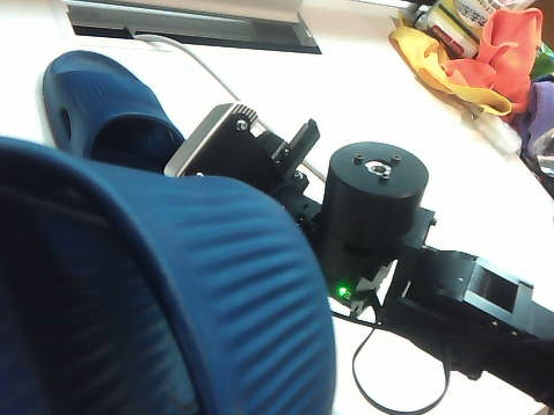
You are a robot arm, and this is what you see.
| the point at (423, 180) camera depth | 32.5 cm |
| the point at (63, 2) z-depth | 61.1 cm |
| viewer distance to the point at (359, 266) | 34.1 cm |
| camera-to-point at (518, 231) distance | 79.6 cm |
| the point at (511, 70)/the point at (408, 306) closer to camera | the point at (408, 306) |
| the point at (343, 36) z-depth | 87.4 cm |
